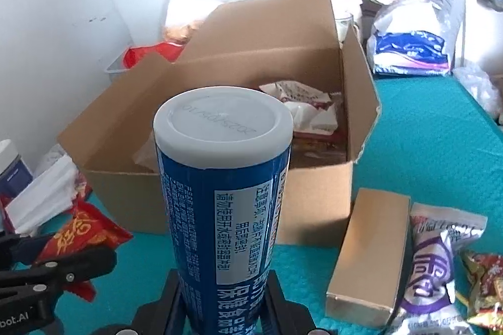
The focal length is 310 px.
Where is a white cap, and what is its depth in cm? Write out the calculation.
Position in the image: (213, 127)
Edges: (153, 127), (293, 127)
Size in the image = 293 - 153 = 140 px
Actual size: about 3.1 cm
Depth = focal length * actual size / size in the image = 310 * 3.1 / 140 = 6.9 cm
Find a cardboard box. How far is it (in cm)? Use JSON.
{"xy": [366, 280], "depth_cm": 17.2}
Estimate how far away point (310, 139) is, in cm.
28.9
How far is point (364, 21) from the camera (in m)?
0.497
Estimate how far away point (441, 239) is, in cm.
16.2
